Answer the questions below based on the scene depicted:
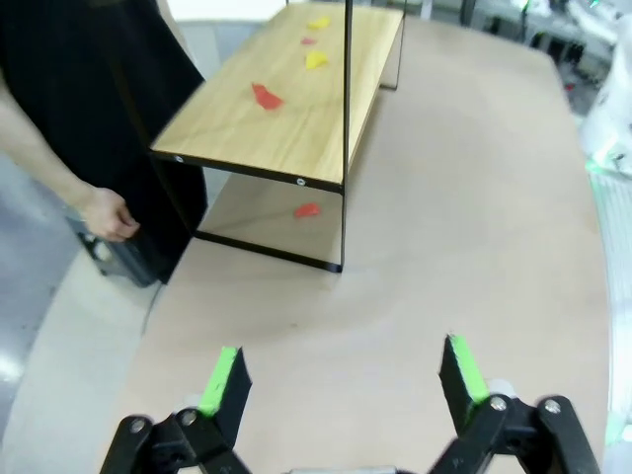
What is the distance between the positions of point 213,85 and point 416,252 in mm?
321

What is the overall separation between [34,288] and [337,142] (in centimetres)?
184.4

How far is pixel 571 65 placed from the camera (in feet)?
4.586

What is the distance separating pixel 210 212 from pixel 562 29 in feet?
6.432

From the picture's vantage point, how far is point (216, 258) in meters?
0.443

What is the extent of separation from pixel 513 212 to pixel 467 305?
17.6 centimetres

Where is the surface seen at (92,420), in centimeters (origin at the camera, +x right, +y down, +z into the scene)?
(-87.6, 69.0, 107.0)

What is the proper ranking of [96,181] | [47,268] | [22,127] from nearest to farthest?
1. [22,127]
2. [96,181]
3. [47,268]

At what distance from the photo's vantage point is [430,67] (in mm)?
668

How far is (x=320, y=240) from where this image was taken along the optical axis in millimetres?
453

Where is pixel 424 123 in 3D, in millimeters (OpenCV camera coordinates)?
(182, -203, 568)

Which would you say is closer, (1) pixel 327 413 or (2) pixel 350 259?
(1) pixel 327 413

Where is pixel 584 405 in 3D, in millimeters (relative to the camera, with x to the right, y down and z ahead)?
(329, 201, 318)

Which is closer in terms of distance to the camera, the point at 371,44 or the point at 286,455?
the point at 286,455

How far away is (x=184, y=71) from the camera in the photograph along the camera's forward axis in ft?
2.054

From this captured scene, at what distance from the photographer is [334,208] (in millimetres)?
478

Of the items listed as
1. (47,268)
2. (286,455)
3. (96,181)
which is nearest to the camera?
(286,455)

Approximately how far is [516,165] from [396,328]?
1.168 feet

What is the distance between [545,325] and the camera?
37.9 centimetres

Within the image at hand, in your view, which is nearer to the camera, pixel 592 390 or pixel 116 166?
pixel 592 390

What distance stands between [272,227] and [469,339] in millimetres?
283

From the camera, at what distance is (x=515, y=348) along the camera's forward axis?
36.7 cm

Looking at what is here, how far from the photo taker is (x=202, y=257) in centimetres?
44.4
